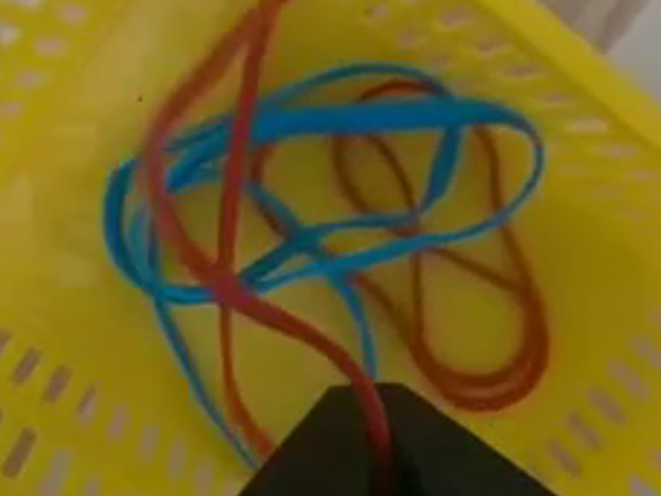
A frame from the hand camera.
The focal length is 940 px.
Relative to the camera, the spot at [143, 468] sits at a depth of 18.0 cm.
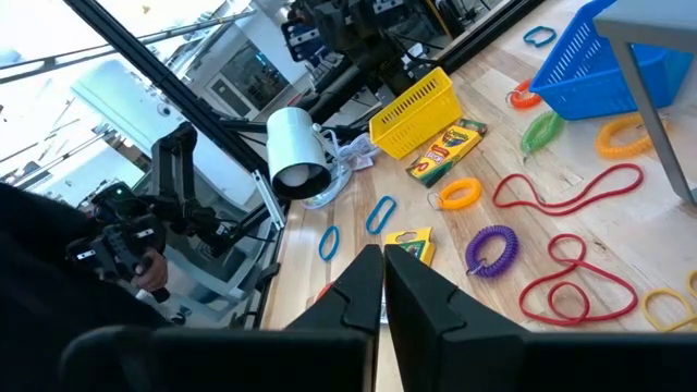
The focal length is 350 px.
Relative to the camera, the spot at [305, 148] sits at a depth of 62.4 cm.
